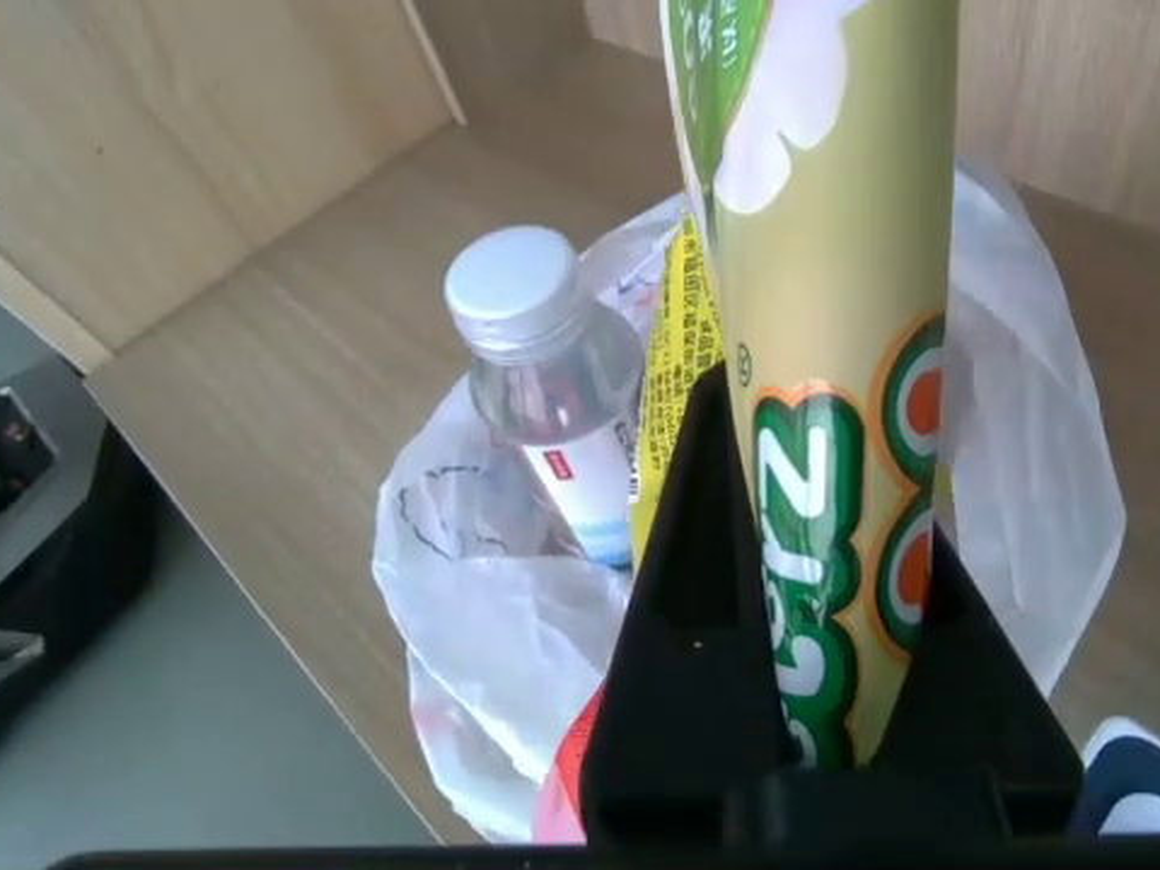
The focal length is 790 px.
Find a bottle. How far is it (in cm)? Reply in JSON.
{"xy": [554, 375], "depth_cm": 21.5}
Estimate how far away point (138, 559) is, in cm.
121.8
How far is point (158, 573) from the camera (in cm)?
122.2
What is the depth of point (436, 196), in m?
0.550
